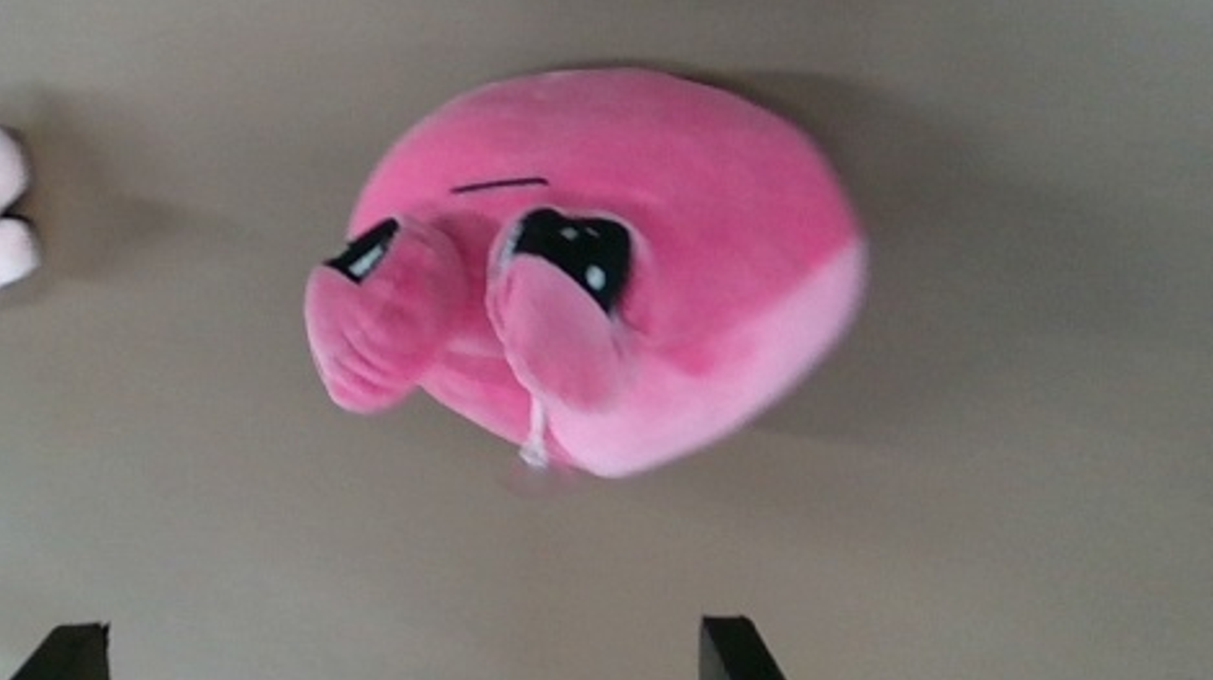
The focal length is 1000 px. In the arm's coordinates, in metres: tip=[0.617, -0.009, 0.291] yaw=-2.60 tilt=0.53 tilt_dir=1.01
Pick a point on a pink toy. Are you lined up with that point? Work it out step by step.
Pink toy: at (606, 262)
Going straight down, the gripper lands at: (658, 335)
Offset right in the image ≈ -0.011 m
Offset up in the image ≈ 0.025 m
Image right, in the arm's axes = (cos(yaw), sin(yaw)) = (cos(-2.60), sin(-2.60)) = (-0.857, -0.516)
Image up, in the arm's axes = (-sin(yaw), cos(yaw)) = (0.516, -0.857)
Move = offset right * image right + offset up * image up = -0.011 * (-0.857, -0.516) + 0.025 * (0.516, -0.857) = (0.022, -0.016) m
Goal = tip + move = (0.617, -0.009) + (0.022, -0.016) = (0.639, -0.025) m
Distance to move = sqrt(0.022^2 + (-0.016)^2) = 0.027 m
Lined up (within 0.02 m)? 0.027 >= 0.02, so no
